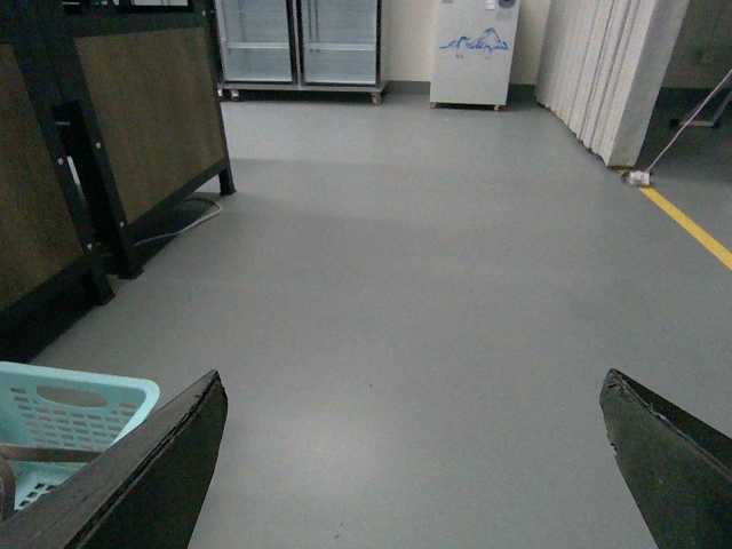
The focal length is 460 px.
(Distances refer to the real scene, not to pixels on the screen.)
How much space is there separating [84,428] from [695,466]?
0.734 meters

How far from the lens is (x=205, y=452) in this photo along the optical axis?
8.8cm

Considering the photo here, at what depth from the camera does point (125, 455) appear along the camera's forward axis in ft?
0.238

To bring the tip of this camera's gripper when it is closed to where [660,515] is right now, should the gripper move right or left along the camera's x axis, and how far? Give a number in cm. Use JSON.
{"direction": "right", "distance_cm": 4.5}

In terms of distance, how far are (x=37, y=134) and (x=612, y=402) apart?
1120 millimetres

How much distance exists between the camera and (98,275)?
3.635 feet

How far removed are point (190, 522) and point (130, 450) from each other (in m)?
0.021

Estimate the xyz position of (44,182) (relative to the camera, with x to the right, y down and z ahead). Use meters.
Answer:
(-0.662, -0.201, 0.926)

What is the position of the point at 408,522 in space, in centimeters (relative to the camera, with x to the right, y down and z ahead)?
(6.2, 35.2, 65.9)

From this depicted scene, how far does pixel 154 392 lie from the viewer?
22.94 inches

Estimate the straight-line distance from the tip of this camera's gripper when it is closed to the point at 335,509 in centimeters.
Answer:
65.9

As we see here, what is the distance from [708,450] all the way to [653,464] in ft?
0.041

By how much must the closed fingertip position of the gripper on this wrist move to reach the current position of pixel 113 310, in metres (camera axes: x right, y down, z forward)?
(-0.637, 0.053, 1.026)

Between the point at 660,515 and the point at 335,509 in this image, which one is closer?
the point at 660,515

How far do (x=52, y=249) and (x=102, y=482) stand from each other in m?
1.092

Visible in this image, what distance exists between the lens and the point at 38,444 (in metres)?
0.659

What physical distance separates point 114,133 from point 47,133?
0.187 meters

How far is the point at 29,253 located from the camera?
0.906m

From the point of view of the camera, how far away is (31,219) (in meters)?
0.905

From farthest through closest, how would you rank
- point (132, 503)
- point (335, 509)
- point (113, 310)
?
point (113, 310) > point (335, 509) > point (132, 503)

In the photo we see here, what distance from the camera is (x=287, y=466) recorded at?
74.3 centimetres

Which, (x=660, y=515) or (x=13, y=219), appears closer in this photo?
(x=660, y=515)

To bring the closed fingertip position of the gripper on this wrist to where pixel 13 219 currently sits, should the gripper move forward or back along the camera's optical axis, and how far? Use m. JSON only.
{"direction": "forward", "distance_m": 0.768}

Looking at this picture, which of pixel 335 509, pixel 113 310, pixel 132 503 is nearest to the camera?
pixel 132 503

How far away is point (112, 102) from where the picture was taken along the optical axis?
3.546ft

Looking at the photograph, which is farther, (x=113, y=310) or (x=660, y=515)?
(x=113, y=310)

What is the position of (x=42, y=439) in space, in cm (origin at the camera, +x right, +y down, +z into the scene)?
(-47.1, 23.2, 65.6)
